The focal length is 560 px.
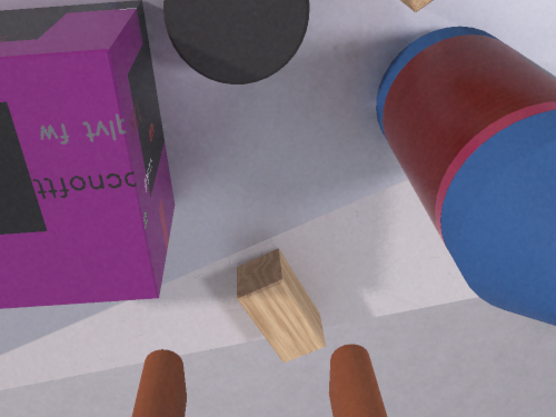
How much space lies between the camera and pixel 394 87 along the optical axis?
25.2 cm

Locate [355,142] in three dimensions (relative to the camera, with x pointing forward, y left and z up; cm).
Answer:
(28.6, -3.9, 3.3)

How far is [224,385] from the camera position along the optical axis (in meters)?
1.63

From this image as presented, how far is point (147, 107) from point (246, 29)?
5.3 cm

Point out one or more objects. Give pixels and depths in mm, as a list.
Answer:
- bottle (505, 174): 163 mm
- cylinder (236, 16): 216 mm
- block (279, 306): 300 mm
- box (27, 160): 194 mm

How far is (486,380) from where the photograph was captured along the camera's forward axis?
1692mm

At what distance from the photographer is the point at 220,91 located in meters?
0.27

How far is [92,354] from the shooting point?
0.35 m

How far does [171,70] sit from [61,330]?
18.2 cm

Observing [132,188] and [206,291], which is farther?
[206,291]

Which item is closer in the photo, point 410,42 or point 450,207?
point 450,207

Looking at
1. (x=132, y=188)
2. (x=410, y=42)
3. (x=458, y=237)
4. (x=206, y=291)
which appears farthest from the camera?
(x=206, y=291)

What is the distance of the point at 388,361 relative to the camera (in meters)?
1.62

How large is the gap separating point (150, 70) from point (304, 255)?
0.13 metres

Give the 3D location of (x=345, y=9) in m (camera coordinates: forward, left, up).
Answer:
(0.252, -0.030, 0.088)

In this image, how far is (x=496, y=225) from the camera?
16.3 cm

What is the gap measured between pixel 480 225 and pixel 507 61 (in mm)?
79

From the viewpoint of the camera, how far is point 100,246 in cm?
21.5
